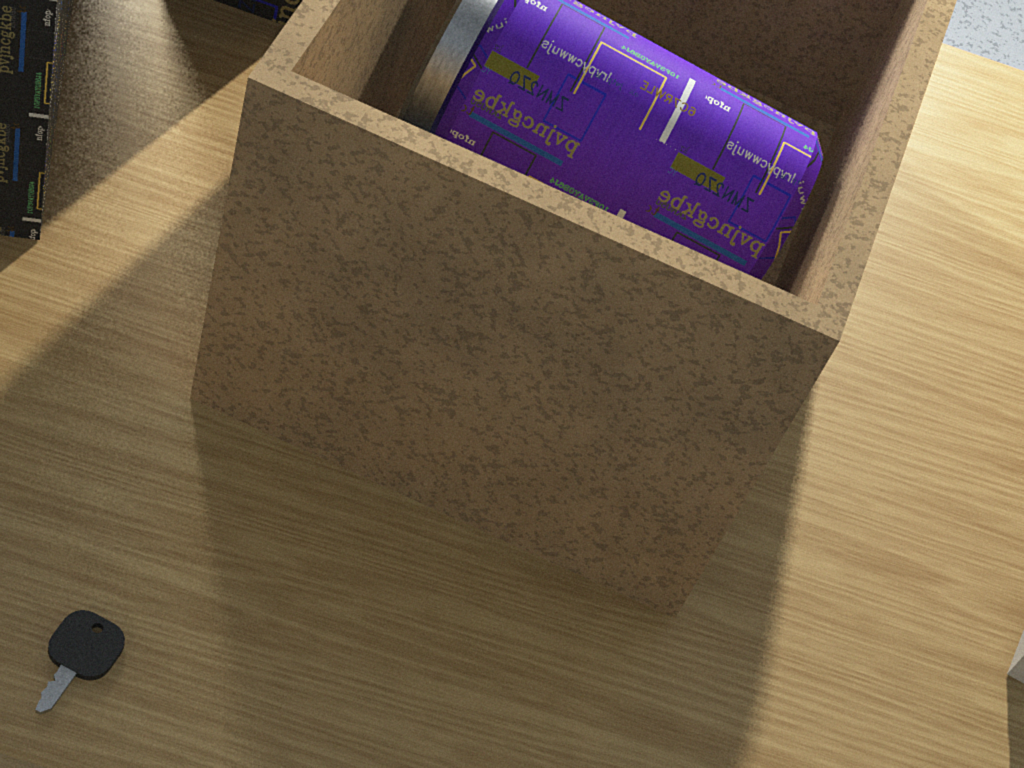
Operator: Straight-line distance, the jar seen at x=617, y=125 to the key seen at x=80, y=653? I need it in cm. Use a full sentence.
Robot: The jar seen at x=617, y=125 and the key seen at x=80, y=653 sit about 26.3 centimetres from each other.
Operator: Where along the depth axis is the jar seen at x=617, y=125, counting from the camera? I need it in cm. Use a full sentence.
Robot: From the lens, the jar seen at x=617, y=125 is about 70.5 centimetres away.
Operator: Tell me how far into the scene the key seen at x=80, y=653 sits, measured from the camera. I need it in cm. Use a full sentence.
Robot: The camera is separated from the key seen at x=80, y=653 by 66.2 centimetres.
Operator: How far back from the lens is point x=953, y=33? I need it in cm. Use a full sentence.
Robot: Point x=953, y=33 is at a depth of 220.3 centimetres.
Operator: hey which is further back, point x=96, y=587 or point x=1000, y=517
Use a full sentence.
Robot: Of point x=96, y=587 and point x=1000, y=517, the camera is farther from point x=1000, y=517.
